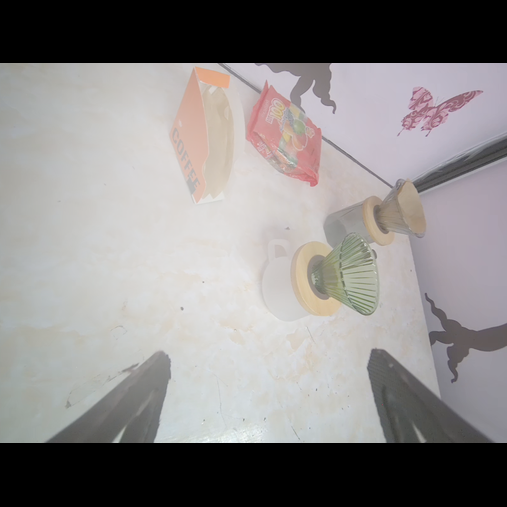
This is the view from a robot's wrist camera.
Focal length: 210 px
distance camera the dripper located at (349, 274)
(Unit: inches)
10.8
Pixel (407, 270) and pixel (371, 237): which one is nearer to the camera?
pixel (371, 237)
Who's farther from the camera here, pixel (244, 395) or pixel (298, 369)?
pixel (298, 369)
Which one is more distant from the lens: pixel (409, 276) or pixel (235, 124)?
pixel (409, 276)
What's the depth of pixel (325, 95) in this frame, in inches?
20.2
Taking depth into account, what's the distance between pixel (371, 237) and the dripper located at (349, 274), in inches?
7.0
